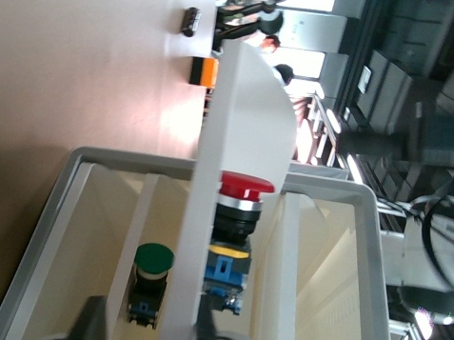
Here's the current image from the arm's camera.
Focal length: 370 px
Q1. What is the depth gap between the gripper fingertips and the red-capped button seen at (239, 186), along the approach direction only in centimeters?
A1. 5.3 cm

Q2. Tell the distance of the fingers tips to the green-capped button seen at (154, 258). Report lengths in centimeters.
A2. 17.1 cm

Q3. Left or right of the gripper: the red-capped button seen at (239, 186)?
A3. right

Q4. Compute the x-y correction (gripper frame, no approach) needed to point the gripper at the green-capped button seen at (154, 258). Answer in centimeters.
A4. left 0.7 cm and down 2.7 cm

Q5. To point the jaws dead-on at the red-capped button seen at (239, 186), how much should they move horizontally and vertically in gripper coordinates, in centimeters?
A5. right 4.8 cm and up 5.2 cm

